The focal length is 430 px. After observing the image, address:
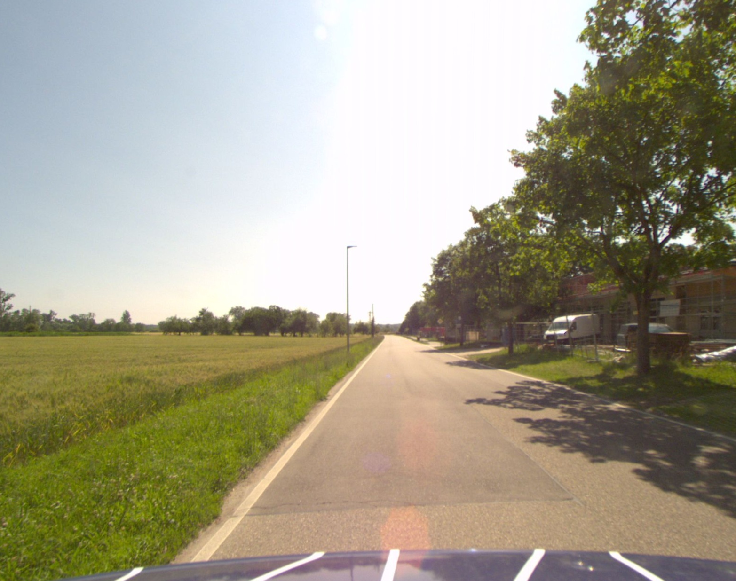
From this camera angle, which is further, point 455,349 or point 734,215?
point 455,349

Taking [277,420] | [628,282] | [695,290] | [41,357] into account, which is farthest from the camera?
[695,290]

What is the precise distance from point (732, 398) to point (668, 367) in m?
3.19

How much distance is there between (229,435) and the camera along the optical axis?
20.2 ft

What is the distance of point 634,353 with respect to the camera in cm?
1359

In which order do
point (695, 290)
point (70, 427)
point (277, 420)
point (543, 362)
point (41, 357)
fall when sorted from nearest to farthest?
point (70, 427)
point (277, 420)
point (543, 362)
point (41, 357)
point (695, 290)

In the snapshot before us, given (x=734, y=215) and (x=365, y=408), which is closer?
(x=365, y=408)

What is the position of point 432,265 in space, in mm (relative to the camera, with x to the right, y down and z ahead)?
(6473, -2317, 41595)

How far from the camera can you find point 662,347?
525 inches

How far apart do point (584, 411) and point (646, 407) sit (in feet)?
5.72

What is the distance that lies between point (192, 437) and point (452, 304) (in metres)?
35.6

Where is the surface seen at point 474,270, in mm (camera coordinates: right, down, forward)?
(6886, -1241, 27133)

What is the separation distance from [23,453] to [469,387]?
9.66 meters

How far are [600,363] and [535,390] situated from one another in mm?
5000

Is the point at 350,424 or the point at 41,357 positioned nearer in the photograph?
the point at 350,424

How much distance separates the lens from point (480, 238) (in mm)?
24551

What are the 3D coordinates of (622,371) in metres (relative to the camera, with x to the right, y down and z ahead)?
(7.85, 2.47, 12.41)

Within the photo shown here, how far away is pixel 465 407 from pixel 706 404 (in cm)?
511

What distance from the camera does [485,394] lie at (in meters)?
10.6

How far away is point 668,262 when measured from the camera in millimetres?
10506

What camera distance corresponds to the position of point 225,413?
8428 millimetres

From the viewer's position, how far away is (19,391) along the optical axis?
919 centimetres

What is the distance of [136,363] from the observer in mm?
19729
